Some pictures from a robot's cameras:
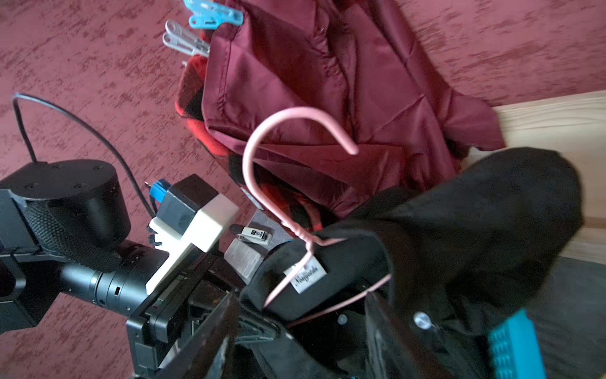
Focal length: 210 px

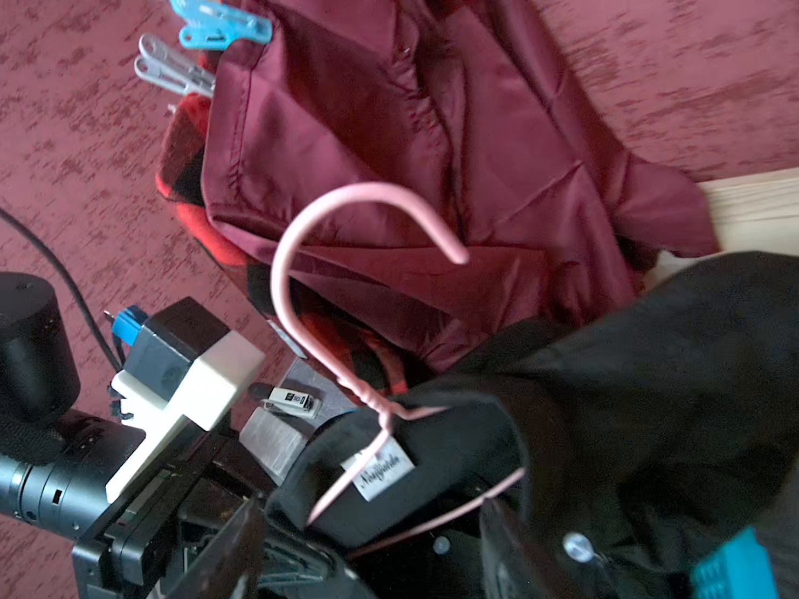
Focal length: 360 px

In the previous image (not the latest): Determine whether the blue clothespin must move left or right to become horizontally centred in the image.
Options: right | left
right
